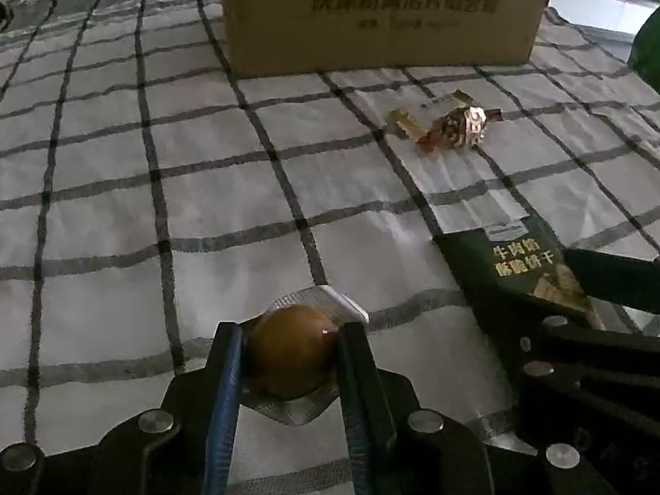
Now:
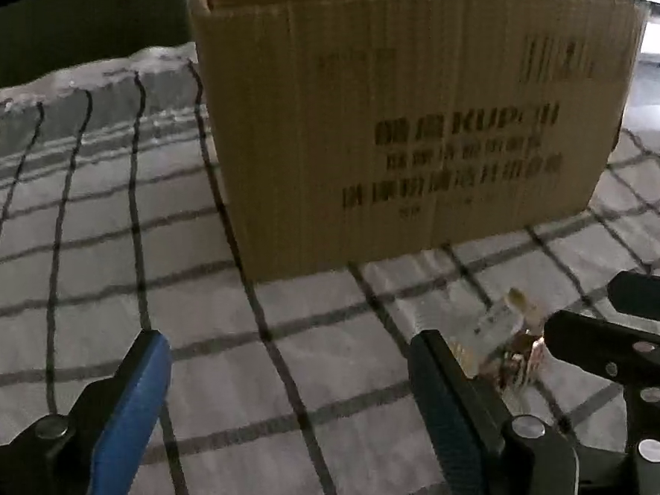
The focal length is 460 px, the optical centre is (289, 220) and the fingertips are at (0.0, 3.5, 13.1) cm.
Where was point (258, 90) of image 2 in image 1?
out of view
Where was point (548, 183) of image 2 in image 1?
[488, 23]
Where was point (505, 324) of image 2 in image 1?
[449, 105]
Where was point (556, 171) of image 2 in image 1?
[493, 11]
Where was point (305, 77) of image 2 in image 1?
out of view
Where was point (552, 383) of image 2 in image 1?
[493, 153]
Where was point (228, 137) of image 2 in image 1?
out of view
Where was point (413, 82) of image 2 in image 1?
out of view
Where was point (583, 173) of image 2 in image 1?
[519, 20]
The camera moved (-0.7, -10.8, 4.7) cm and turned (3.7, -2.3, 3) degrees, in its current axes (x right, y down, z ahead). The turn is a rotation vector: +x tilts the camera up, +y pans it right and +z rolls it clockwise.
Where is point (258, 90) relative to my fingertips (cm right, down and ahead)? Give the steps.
Match in image 1: out of view, so can't triangulate
Estimated depth: about 17.3 cm
Right of the camera: about -1.2 cm
Down from the camera: about -5.1 cm
Offset = (right, down, depth) - fingertips = (-1.2, -5.1, 17.3) - (0.0, 3.5, 13.1) = (-1.2, -8.6, 4.2) cm
If I closed now, would that point be between the fingertips? no
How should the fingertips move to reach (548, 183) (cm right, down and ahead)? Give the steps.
Match in image 1: (488, 23)
Lens distortion: too large to triangulate
Estimated depth: about 24.0 cm
Right of the camera: about 15.3 cm
Down from the camera: about -2.2 cm
Offset = (right, down, depth) - fingertips = (15.3, -2.2, 24.0) - (0.0, 3.5, 13.1) = (15.3, -5.7, 10.9) cm
If I closed now, would that point be between the fingertips? no
